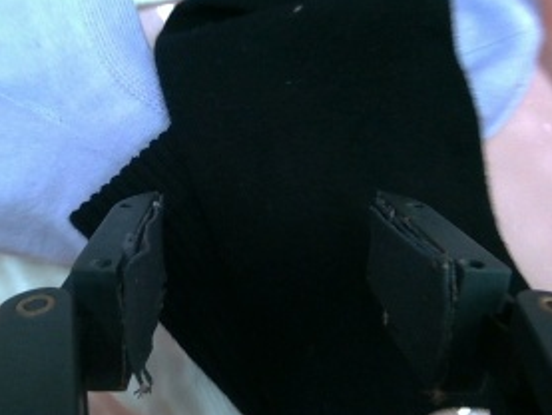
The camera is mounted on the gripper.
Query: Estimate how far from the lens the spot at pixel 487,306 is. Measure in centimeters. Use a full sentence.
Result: In camera coordinates, the spot at pixel 487,306 has a depth of 7.3 centimeters.
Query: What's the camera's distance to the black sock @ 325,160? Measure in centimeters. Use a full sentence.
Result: The distance between the lens and the black sock @ 325,160 is 10.5 centimeters.
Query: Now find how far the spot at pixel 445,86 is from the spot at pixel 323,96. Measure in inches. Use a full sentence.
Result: The Euclidean distance from the spot at pixel 323,96 to the spot at pixel 445,86 measures 1.3 inches.
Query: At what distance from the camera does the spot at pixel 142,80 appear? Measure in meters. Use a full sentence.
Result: The range from the camera to the spot at pixel 142,80 is 0.119 meters.
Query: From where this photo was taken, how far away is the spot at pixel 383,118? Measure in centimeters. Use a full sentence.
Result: From where the picture was taken, the spot at pixel 383,118 is about 10.8 centimeters away.
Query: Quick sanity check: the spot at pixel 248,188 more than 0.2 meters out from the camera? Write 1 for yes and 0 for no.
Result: 0
